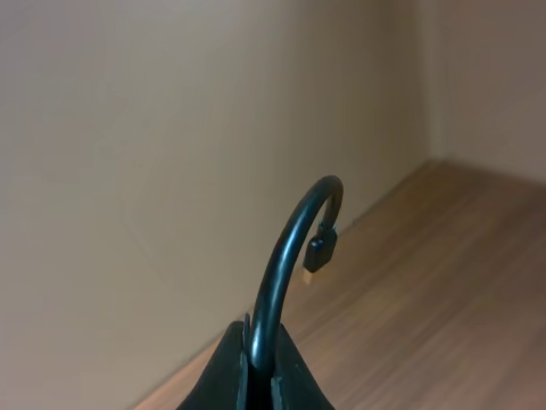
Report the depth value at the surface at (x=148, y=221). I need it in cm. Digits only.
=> 49.2
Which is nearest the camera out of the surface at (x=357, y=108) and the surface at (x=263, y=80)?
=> surface at (x=263, y=80)
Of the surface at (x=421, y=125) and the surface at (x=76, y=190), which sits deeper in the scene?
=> surface at (x=421, y=125)
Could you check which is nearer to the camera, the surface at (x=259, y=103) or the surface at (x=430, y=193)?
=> surface at (x=259, y=103)
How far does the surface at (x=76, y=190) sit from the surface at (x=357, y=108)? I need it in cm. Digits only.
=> 46.0
